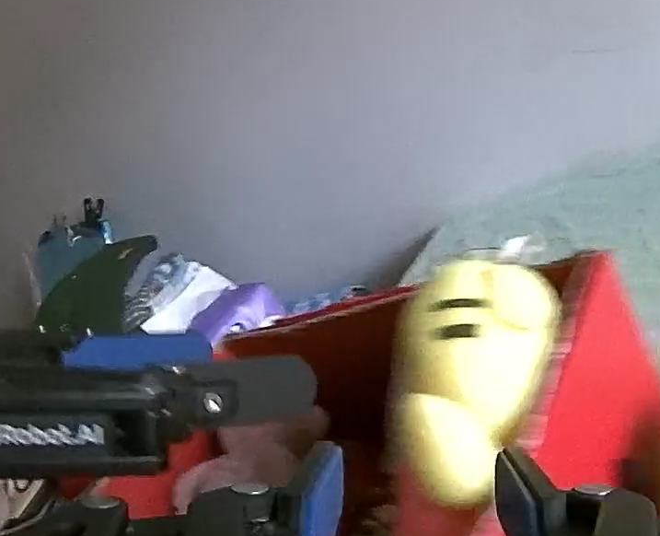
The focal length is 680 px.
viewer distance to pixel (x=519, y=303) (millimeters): 252
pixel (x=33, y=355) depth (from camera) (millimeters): 252
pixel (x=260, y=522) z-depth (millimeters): 96
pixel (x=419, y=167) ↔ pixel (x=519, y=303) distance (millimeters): 548
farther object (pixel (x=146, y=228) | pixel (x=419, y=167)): pixel (x=146, y=228)
